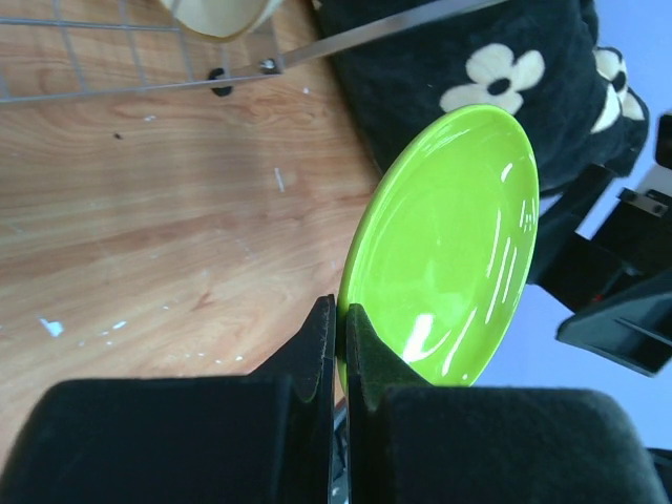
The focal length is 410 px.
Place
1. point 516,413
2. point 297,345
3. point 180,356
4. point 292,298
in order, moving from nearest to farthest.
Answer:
point 516,413, point 297,345, point 180,356, point 292,298

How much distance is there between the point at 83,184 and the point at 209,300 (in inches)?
5.32

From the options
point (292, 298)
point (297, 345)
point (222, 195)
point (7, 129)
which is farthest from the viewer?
point (292, 298)

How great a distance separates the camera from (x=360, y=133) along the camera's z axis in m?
0.606

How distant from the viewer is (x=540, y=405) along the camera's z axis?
0.032m

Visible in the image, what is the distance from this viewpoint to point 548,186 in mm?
627

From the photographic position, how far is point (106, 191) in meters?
0.275

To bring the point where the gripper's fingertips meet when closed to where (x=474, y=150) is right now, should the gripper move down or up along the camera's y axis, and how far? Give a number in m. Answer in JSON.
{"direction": "up", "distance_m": 0.065}

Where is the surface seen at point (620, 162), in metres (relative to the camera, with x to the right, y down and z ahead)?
(0.440, -0.148, 0.642)

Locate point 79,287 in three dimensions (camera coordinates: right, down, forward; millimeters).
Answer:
(-168, 20, 258)

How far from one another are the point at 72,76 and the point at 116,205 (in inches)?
3.30

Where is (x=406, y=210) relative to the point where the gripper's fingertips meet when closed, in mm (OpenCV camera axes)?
(27, -37, 19)

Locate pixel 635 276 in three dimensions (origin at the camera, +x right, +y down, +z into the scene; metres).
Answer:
(0.201, 0.014, 0.278)

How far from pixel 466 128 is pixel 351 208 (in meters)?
0.414

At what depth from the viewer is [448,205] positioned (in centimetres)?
18.7

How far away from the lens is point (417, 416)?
0.104 ft

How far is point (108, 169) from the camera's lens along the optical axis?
10.87 inches

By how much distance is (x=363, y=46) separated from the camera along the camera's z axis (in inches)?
17.52

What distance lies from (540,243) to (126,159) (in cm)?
30.4

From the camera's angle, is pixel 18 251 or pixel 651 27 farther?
pixel 651 27

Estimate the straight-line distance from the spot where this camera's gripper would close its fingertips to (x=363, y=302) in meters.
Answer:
0.018

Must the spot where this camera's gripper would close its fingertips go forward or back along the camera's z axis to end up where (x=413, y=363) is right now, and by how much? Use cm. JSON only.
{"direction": "forward", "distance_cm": 5.2}

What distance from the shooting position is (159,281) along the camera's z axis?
310mm

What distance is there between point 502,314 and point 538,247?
0.096 metres

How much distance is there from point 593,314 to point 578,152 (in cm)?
44.7

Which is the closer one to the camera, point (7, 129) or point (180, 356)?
point (7, 129)
